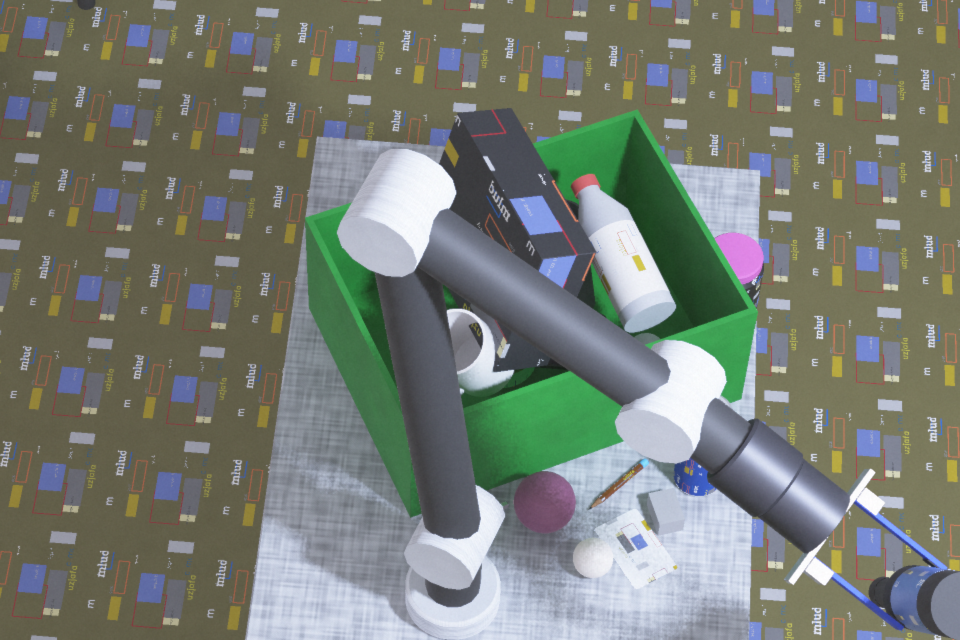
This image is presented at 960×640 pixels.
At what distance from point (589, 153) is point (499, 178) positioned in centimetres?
26.5

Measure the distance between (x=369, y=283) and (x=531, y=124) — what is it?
1119 millimetres

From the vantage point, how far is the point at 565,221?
2.84 meters

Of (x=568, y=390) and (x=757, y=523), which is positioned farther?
(x=757, y=523)

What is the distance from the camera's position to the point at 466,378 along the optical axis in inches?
113.81

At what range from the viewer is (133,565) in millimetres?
3728

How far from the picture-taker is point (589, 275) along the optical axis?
3.06 meters

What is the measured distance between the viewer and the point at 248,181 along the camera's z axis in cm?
411.0

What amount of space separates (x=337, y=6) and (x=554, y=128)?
414 millimetres

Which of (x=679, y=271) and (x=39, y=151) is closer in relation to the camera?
(x=679, y=271)

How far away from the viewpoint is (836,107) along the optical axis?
166.21 inches

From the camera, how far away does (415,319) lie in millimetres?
2469

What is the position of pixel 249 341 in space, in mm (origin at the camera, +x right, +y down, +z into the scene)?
(-331, 31, 3944)

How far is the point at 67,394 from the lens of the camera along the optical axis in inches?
152.92

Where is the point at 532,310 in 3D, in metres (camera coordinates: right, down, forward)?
(0.046, -0.008, 2.415)

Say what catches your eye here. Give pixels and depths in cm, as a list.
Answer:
- bottle [622, 258]: 295.1 cm
- ball [544, 502]: 290.7 cm

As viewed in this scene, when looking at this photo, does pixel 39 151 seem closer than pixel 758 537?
No

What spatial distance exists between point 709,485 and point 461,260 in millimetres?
677
